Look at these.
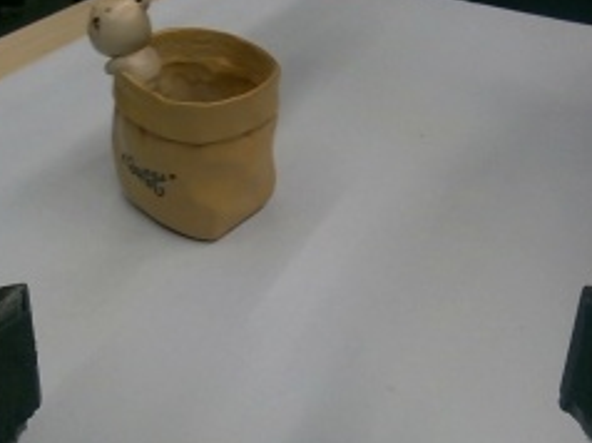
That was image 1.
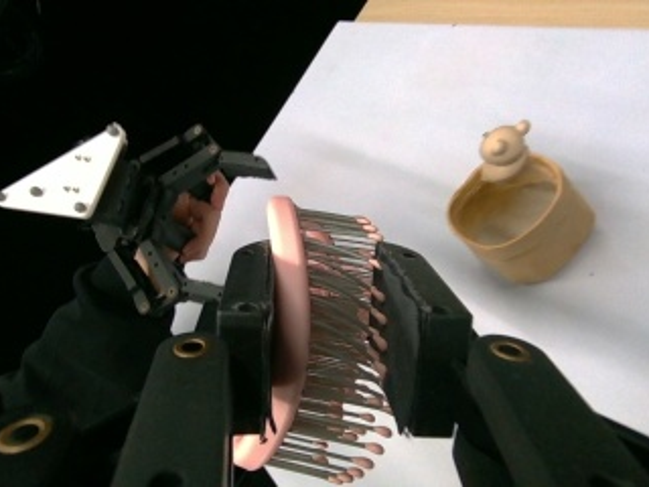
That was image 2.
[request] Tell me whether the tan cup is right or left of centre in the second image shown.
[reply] Right
